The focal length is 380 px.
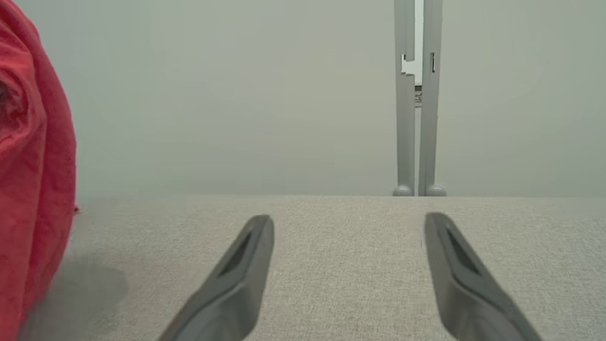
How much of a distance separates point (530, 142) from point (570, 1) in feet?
0.790

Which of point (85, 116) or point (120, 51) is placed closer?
point (120, 51)

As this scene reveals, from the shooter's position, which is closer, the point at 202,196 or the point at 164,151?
the point at 202,196

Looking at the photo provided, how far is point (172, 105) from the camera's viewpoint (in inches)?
33.83

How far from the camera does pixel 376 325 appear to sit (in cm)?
27.0

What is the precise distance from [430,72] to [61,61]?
785mm

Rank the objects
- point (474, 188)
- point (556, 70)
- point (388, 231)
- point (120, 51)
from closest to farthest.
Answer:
point (388, 231)
point (556, 70)
point (474, 188)
point (120, 51)

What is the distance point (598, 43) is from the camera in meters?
0.589

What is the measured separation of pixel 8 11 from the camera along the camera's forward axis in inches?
9.96

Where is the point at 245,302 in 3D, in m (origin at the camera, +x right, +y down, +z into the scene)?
(-0.013, 0.029, 0.084)

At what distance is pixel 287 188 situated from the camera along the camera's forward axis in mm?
867

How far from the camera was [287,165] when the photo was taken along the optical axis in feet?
2.773

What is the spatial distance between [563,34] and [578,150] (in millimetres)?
208

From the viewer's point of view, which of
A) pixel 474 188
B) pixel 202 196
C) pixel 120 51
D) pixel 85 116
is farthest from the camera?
pixel 85 116

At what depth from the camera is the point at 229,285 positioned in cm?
8.4

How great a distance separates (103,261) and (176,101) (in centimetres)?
51.4

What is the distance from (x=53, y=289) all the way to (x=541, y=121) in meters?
0.757

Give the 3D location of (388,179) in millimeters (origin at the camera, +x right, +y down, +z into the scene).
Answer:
(182, 19, 798)

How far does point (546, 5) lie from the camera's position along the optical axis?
1.969 ft

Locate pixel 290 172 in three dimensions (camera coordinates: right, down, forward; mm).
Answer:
(-26, 5, 849)

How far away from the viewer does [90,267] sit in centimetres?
39.5

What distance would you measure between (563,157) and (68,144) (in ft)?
2.477

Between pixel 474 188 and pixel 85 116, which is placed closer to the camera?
pixel 474 188
